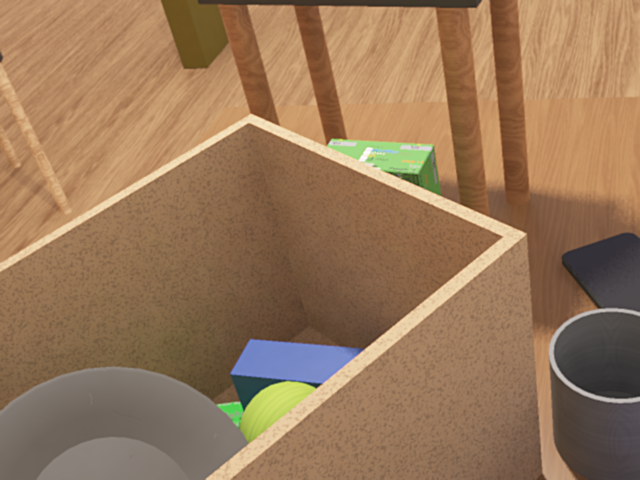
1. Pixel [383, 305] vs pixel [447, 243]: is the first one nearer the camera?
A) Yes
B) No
B
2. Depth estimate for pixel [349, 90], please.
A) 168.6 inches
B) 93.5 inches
B
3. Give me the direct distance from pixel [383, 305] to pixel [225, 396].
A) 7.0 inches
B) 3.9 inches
A
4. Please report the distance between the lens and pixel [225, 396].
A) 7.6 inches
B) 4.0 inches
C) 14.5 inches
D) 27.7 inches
D
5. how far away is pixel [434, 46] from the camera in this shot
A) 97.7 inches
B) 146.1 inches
A
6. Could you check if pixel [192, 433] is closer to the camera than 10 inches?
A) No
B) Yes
A
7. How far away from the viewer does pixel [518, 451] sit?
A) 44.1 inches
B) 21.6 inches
B
